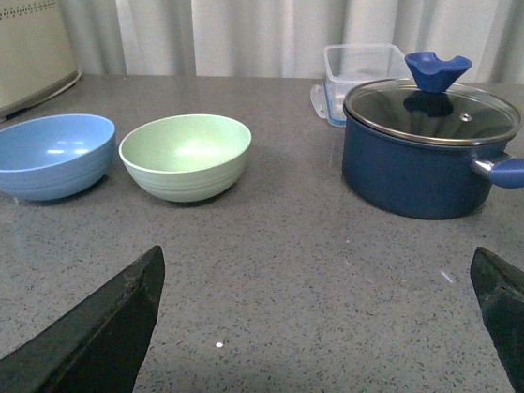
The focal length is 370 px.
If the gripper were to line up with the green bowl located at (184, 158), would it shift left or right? Left
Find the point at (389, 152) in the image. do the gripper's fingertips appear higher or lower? Lower
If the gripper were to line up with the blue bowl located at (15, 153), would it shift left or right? Left
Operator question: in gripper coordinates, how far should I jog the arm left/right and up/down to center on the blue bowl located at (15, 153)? Left: 31.1 cm / down: 12.3 cm
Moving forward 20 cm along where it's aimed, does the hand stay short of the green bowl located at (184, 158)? Yes
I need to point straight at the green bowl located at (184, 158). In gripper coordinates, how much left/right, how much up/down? Left: 12.4 cm / down: 14.0 cm
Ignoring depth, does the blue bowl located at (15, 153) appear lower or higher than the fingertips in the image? Higher
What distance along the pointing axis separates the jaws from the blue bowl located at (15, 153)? 29.9 cm
